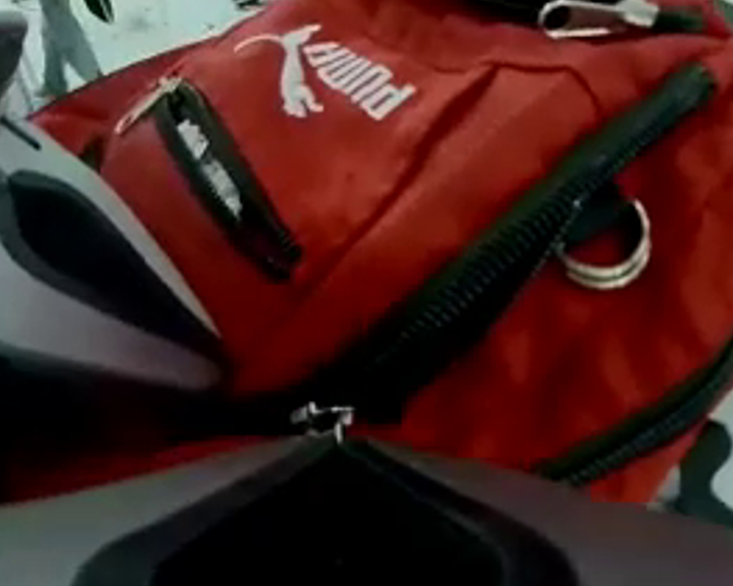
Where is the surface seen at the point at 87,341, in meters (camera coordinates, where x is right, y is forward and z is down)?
(-0.074, 0.099, 0.015)

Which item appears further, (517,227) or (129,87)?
(129,87)

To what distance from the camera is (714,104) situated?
0.359 feet

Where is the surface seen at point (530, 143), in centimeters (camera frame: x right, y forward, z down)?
(4.7, 11.0, -4.1)

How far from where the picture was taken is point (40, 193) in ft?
0.34

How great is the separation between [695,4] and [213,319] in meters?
0.23

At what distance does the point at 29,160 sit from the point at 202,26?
12.619 feet

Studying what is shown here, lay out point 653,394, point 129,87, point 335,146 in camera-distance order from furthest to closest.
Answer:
point 129,87
point 335,146
point 653,394

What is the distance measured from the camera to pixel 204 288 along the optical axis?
5.52 inches

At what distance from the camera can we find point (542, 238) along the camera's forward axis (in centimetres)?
10.7

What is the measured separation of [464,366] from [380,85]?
120 mm

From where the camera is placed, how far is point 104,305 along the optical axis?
4.18 inches

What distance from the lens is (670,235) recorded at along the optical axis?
112 mm

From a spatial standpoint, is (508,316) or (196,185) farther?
(196,185)

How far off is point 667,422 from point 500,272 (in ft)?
0.20

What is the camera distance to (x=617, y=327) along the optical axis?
11.1 centimetres

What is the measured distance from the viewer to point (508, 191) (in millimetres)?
112

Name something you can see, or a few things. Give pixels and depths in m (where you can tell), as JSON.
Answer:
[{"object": "zipper slider", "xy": [319, 422]}, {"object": "black main zipper", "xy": [519, 249], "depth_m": 0.107}]
